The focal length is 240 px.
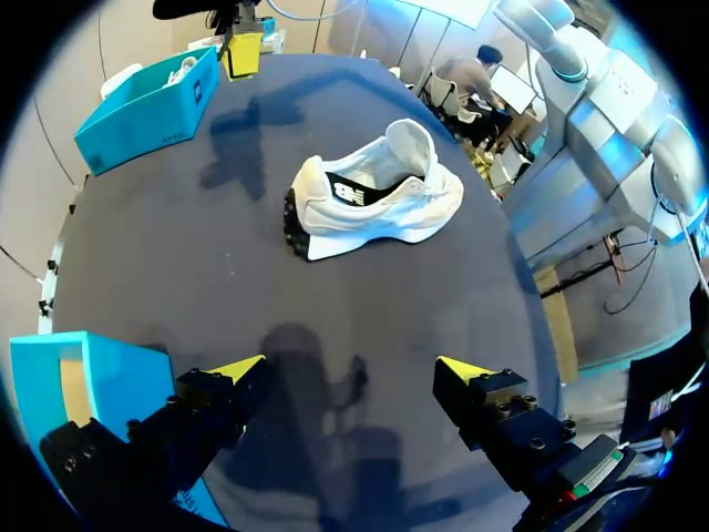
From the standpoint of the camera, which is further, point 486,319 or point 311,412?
point 486,319

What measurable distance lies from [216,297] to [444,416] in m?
0.329

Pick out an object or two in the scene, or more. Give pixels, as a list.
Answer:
- sneaker (377,194)

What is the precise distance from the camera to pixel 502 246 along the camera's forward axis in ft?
1.305

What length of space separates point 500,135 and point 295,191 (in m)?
2.770

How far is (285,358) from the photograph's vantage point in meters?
0.243

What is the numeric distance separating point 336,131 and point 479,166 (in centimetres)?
209.5

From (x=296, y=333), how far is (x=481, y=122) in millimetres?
2470

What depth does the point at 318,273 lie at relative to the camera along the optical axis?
292 millimetres

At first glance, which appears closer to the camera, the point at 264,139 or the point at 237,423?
the point at 237,423

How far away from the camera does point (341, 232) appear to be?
0.882 ft

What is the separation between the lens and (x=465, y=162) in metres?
0.489

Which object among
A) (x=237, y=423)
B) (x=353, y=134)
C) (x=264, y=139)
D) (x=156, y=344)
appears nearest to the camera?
(x=237, y=423)

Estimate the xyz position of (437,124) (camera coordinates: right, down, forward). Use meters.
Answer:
(0.242, -0.420, 0.544)

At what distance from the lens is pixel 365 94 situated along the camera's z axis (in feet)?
1.740

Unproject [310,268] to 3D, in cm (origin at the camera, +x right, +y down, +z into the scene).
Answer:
(-5.2, -0.3, 29.2)

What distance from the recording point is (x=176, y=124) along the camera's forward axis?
29.0cm

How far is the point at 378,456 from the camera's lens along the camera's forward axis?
0.216 meters
